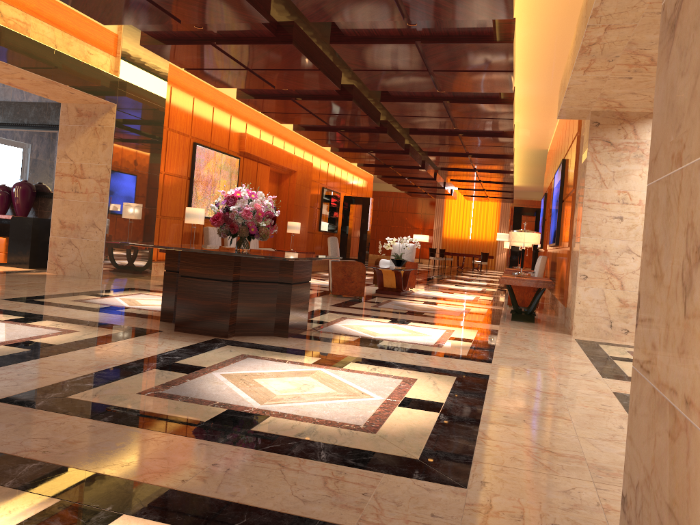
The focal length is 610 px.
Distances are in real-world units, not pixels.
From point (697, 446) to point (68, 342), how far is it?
4289mm

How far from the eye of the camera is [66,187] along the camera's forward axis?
9654 millimetres

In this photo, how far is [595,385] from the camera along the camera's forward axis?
14.9 feet

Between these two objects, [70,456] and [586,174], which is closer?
[70,456]

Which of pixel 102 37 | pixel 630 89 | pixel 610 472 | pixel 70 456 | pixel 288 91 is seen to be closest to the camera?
pixel 70 456

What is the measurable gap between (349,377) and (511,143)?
999 centimetres

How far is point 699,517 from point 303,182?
54.7ft

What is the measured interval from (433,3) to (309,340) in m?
3.43

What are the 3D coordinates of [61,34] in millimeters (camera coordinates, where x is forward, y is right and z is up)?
(8350, -3972, 2809)

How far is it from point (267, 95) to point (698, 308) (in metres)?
9.95

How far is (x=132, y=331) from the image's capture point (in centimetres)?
518

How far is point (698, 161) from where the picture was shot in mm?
1438

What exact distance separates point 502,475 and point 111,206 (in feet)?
27.5

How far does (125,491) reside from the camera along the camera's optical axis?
210 centimetres

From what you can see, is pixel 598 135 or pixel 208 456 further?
pixel 598 135

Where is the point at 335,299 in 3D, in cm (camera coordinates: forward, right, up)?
(931, -22, -94)

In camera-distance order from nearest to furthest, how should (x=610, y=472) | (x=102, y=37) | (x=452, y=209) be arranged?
(x=610, y=472), (x=102, y=37), (x=452, y=209)

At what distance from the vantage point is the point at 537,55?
388 inches

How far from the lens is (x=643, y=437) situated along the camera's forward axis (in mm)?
1761

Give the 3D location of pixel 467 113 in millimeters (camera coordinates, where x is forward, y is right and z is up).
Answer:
(10440, 2032, 2157)

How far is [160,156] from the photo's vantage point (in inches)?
421

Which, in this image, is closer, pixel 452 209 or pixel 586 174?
pixel 586 174

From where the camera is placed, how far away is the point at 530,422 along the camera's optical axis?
3377 millimetres
